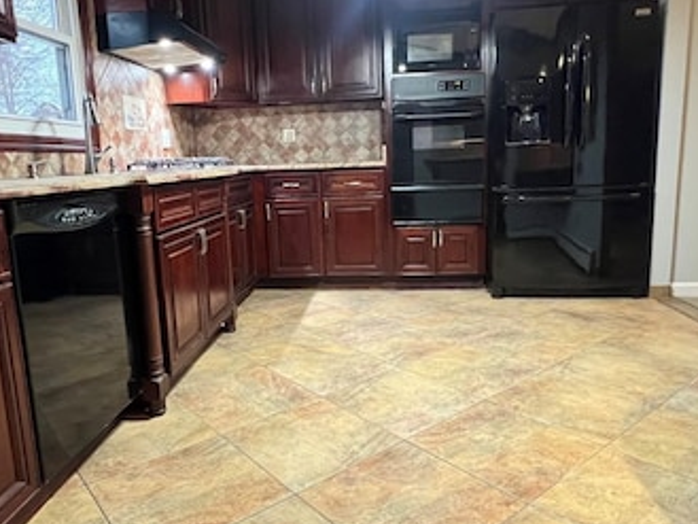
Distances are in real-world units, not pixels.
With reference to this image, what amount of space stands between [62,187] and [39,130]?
1098 millimetres

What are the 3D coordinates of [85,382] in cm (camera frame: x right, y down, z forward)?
(-82, 37, 164)

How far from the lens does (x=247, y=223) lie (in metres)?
3.67

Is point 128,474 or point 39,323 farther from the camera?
point 128,474

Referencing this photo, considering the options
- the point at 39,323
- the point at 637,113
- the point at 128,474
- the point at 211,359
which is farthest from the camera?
the point at 637,113

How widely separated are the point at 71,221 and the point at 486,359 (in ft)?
6.04

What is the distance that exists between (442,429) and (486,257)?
2083 millimetres

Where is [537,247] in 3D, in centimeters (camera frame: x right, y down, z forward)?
(118, -10, 354)

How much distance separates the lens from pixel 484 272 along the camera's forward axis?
3854mm

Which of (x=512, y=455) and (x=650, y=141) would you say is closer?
(x=512, y=455)

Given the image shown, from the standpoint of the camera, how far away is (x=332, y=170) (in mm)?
3749

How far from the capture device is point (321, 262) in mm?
3907

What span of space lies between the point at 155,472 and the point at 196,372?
0.78m

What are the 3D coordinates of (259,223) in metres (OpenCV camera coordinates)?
(-0.66, -0.28, 3.86)

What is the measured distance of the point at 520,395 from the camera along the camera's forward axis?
2160mm

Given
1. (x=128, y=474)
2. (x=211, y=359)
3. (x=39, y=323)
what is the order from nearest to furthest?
(x=39, y=323) < (x=128, y=474) < (x=211, y=359)

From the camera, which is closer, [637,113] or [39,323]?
[39,323]

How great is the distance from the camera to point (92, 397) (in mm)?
1677

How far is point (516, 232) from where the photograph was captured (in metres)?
3.55

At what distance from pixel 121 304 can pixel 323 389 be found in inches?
34.3

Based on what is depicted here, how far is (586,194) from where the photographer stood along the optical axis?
3454mm

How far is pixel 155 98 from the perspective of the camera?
3446mm

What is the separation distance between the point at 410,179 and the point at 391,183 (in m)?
0.13
